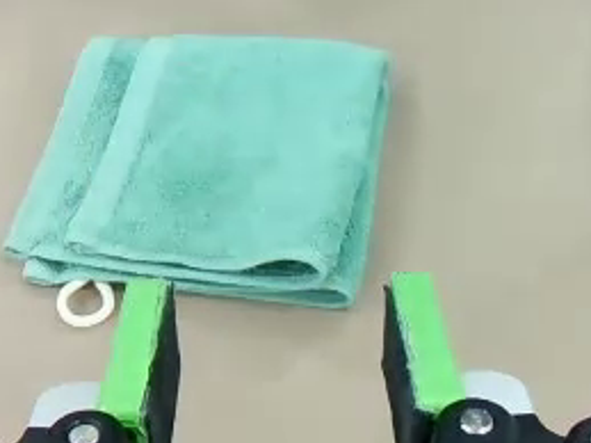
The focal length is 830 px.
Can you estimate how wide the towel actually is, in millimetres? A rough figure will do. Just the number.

198

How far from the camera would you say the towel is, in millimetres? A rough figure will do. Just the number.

474

